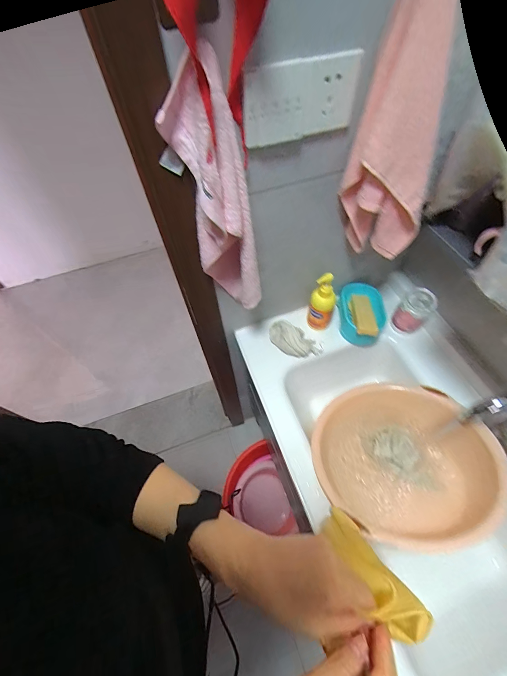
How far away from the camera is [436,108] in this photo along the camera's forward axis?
415 millimetres

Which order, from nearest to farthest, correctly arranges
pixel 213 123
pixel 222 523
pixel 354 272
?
pixel 222 523
pixel 213 123
pixel 354 272

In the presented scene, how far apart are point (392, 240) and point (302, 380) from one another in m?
0.40

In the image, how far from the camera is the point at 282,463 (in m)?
1.25

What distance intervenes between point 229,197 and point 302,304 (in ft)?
1.56

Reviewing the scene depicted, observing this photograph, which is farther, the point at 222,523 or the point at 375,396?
the point at 375,396

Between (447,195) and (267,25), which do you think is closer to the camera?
(267,25)

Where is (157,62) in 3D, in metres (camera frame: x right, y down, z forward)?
(-0.080, -0.229, 0.249)

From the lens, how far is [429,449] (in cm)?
69.5

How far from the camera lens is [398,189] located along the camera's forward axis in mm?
483

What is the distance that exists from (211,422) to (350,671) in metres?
1.29

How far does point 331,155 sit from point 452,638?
0.87 meters

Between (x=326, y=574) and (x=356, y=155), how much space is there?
0.54m

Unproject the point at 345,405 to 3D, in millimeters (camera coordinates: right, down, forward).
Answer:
(235, 172, 768)

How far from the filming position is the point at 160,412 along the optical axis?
155.6 centimetres

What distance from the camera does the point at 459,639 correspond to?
0.54m

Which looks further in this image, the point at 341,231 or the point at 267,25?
the point at 341,231

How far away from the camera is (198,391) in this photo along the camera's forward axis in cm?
156.5

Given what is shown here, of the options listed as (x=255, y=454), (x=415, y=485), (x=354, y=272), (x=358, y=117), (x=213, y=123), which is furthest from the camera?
(x=255, y=454)

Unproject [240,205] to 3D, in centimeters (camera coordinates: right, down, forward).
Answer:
(-1.9, -19.2, 43.5)

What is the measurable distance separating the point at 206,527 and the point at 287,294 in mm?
600

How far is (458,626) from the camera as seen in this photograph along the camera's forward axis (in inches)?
21.68

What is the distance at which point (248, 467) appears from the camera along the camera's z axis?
1.27m
